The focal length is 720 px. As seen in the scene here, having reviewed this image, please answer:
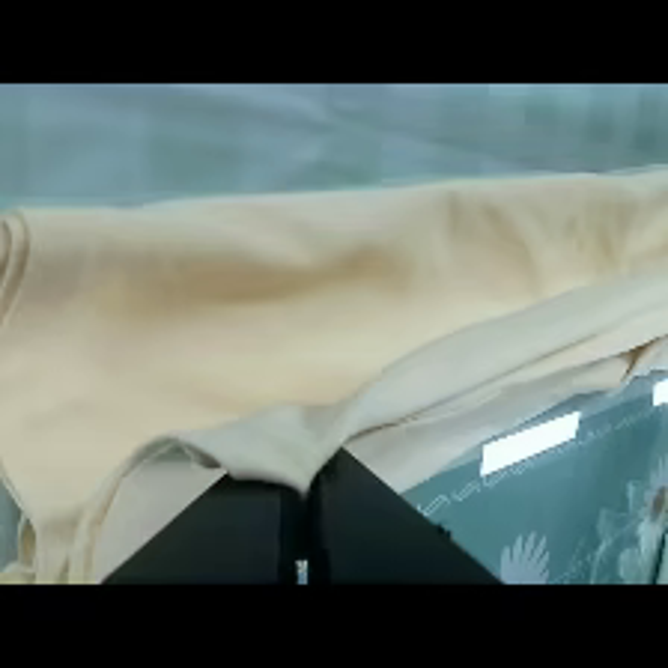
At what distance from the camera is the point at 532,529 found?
512mm

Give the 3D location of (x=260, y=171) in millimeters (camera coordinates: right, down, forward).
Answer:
(-19, -67, 275)

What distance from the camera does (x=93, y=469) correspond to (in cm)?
23.6

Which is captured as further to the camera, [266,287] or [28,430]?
[266,287]

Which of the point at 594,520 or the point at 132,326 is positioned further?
the point at 594,520

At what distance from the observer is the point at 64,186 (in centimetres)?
21.9

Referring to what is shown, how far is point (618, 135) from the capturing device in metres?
0.496

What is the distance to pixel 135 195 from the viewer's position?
0.779ft

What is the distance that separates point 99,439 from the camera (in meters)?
0.239

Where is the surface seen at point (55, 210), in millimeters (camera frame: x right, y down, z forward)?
(-78, -41, 218)

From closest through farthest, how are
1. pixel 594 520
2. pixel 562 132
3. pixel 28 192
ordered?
pixel 28 192
pixel 562 132
pixel 594 520

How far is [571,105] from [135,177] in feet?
1.033

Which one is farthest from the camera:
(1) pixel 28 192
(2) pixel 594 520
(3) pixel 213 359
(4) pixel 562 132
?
(2) pixel 594 520

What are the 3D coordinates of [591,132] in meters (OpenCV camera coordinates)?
(0.184, -0.139, 0.468)

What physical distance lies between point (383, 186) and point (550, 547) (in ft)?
1.124

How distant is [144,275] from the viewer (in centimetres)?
24.4

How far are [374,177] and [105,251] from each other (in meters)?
0.138

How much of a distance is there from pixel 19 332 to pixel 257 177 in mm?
107

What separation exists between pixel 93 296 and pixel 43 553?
83mm

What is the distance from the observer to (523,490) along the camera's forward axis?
0.489 meters

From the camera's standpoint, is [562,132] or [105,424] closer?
[105,424]

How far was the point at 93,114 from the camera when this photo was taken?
223mm

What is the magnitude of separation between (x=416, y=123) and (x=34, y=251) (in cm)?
19.6
